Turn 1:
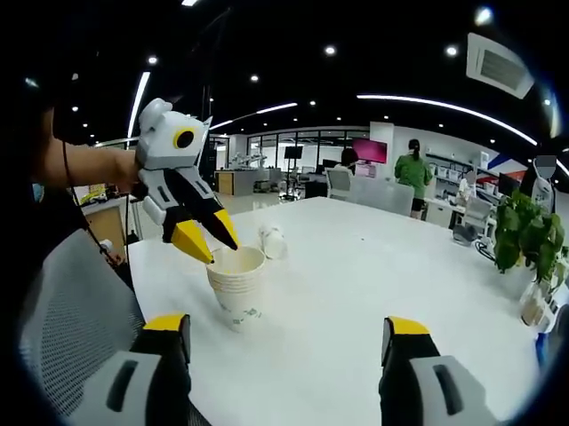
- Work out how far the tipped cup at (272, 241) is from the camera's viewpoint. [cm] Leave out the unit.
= 42.4
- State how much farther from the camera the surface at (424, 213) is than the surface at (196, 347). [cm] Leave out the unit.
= 185.9
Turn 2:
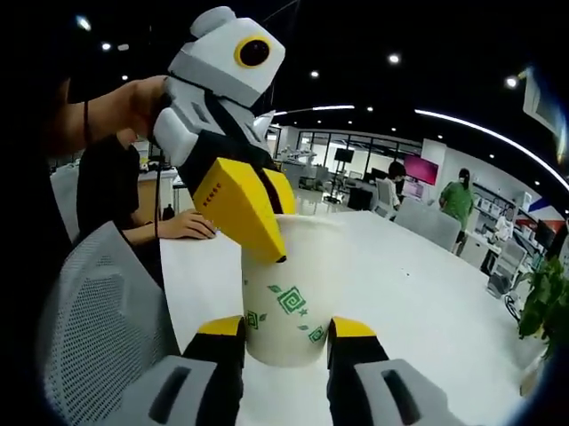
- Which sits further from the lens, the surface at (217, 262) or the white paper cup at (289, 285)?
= surface at (217, 262)
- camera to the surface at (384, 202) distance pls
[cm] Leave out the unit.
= 202.0
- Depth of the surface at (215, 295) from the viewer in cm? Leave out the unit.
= 30.7
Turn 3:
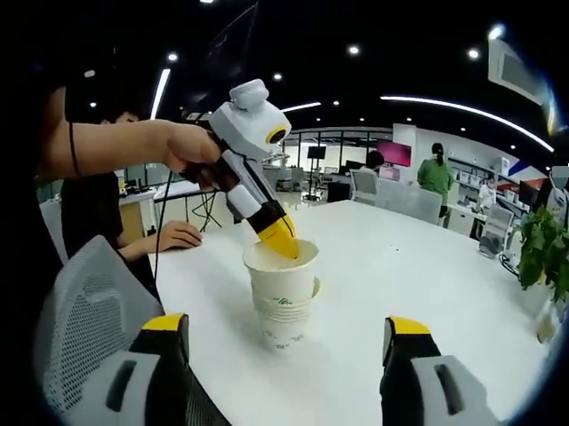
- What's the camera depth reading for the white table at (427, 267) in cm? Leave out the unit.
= 42.0
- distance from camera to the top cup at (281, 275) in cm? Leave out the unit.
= 14.7
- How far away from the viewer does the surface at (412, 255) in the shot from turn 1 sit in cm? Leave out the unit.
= 47.3
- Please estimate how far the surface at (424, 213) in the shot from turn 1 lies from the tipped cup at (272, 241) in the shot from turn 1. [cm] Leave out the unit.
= 253.4
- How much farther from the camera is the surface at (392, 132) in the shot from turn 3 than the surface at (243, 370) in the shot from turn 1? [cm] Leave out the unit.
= 384.8
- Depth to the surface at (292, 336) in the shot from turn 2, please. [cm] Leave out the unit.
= 8.7
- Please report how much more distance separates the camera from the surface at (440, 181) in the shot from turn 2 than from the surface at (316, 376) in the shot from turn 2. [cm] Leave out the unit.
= 301.8
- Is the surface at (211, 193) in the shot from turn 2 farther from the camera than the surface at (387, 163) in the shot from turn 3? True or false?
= false
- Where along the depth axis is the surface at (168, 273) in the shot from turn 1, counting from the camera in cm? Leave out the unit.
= 32.7
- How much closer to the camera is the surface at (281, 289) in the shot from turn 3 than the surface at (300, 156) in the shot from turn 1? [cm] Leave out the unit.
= 388.9
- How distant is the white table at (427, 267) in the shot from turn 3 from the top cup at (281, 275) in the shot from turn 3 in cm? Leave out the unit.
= 50.4
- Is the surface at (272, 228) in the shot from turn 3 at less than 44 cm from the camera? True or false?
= true
